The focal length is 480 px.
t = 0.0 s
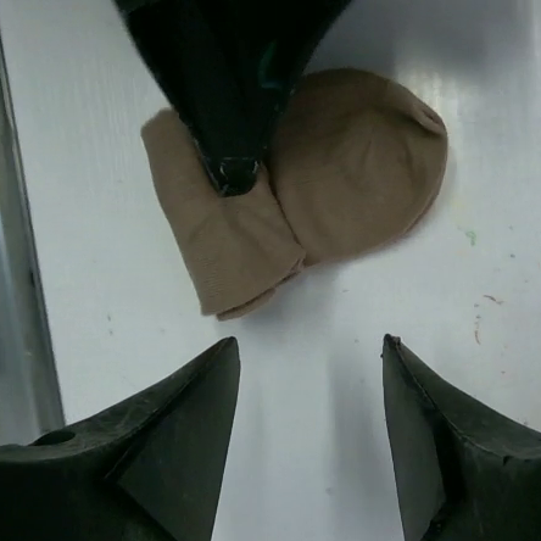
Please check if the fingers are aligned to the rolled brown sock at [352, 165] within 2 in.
yes
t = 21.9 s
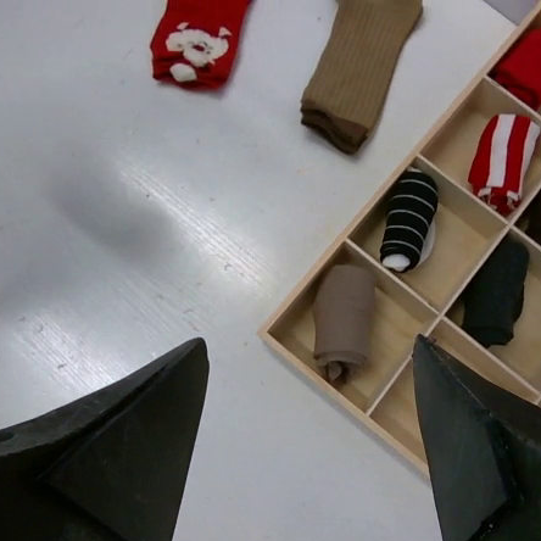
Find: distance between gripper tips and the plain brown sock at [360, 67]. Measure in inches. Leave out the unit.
17.3
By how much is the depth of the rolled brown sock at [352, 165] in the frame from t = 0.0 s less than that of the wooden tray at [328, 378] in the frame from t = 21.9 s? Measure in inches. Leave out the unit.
8.3
